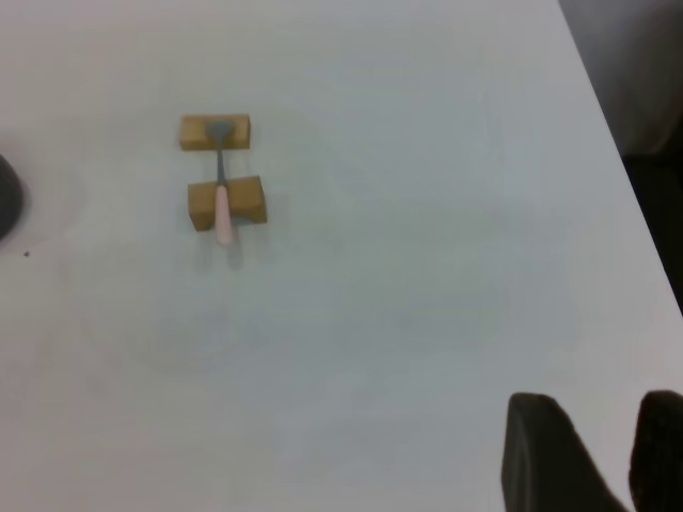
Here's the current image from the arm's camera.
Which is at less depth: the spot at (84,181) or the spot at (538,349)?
Between the spot at (84,181) and the spot at (538,349), the one closer to the camera is the spot at (538,349).
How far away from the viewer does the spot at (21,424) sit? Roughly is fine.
The spot at (21,424) is at a depth of 48 cm.
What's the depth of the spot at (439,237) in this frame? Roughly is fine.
The z-distance from the camera to the spot at (439,237) is 56 cm.
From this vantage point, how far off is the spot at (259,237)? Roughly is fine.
The z-distance from the camera to the spot at (259,237) is 56 cm.
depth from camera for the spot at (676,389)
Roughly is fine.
The distance from the camera to the spot at (676,389) is 49 cm.
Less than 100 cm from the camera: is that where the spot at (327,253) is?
yes
